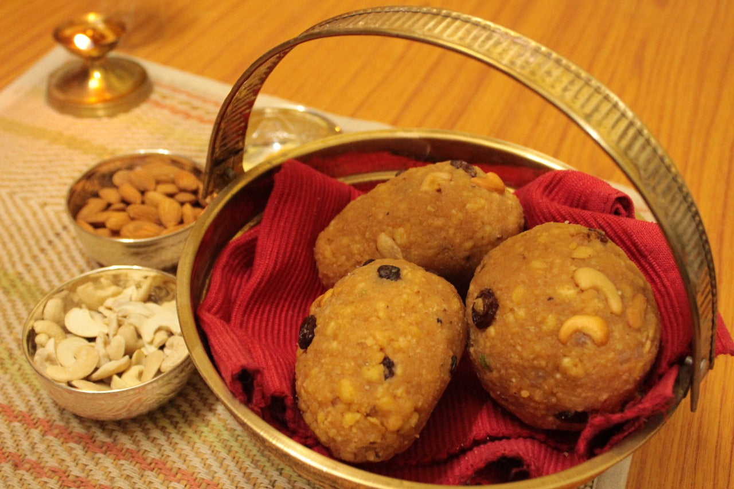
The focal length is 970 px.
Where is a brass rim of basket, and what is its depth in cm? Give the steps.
Location: (261, 426)
Edges: (198, 221), (591, 478)
Apparent size = sqrt((591 - 198)^2 + (478 - 221)^2) = 470 px
True size: about 20.4 cm
Depth = focal length * true size / apparent size = 970 * 20.4 / 470 = 42.1 cm
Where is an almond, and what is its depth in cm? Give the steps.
Location: (140, 230)
Edges: (120, 230), (162, 228)
Apparent size = sqrt((162 - 120)^2 + (230 - 228)^2) = 42 px
True size: about 2.4 cm
Depth = focal length * true size / apparent size = 970 * 2.4 / 42 = 55.4 cm
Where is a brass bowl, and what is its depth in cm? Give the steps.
Location: (110, 397)
Edges: (55, 288), (143, 413)
Apparent size = sqrt((143 - 55)^2 + (413 - 288)^2) = 153 px
True size: about 7.3 cm
Depth = focal length * true size / apparent size = 970 * 7.3 / 153 = 46.3 cm
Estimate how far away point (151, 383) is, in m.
0.46
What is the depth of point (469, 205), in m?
0.45
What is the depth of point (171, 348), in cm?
48.3
